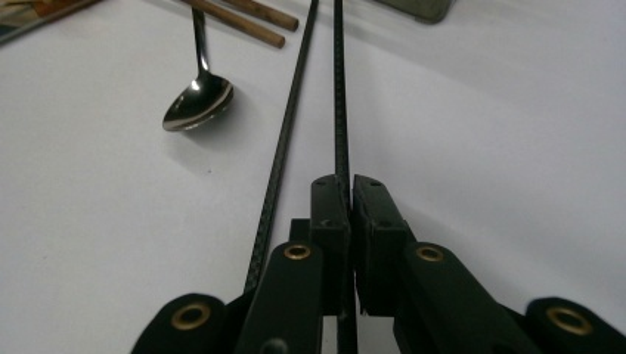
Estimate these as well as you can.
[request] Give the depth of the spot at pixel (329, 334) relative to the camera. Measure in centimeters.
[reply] 9.5 centimeters
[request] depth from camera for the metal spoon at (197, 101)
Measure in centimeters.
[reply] 14.7 centimeters
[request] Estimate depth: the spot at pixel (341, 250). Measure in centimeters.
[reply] 7.5 centimeters
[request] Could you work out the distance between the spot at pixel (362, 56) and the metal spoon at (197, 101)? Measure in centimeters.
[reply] 9.1 centimeters
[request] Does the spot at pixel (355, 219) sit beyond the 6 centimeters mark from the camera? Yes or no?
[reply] Yes
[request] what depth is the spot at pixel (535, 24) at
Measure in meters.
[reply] 0.179 meters
